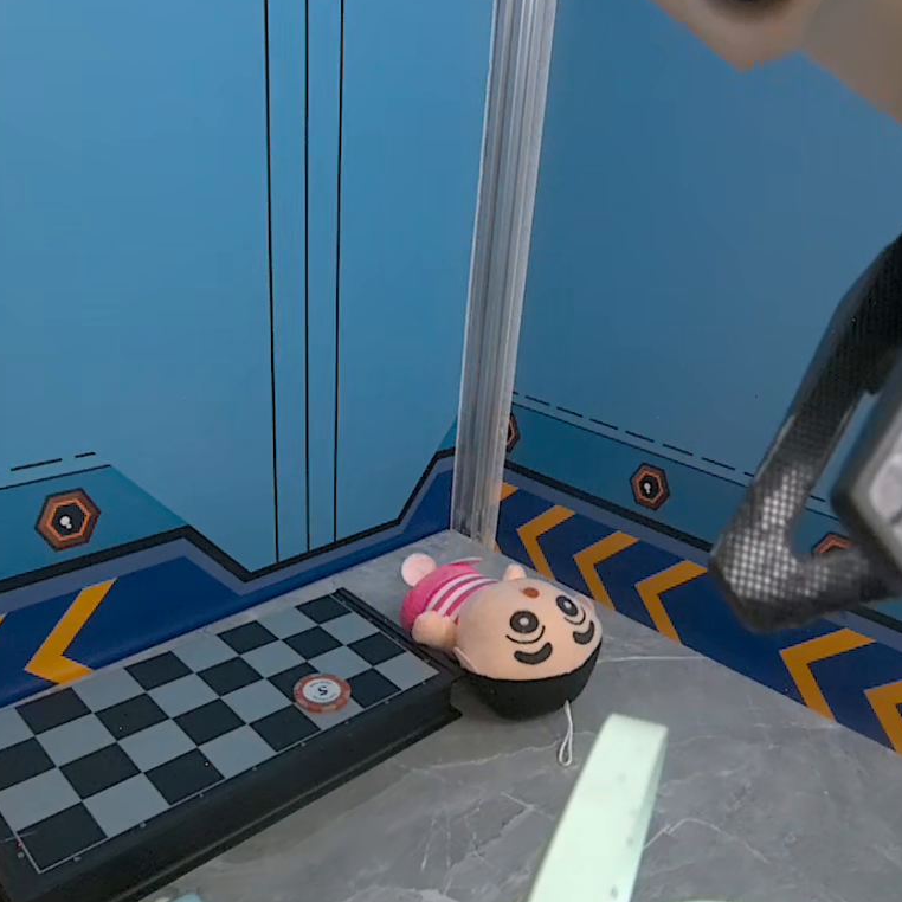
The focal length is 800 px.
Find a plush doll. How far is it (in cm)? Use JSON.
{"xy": [516, 627], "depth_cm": 60.0}
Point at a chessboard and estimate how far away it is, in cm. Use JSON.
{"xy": [114, 780], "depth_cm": 47.9}
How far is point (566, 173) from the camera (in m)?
0.788
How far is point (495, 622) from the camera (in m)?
0.606
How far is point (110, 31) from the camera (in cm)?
51.5
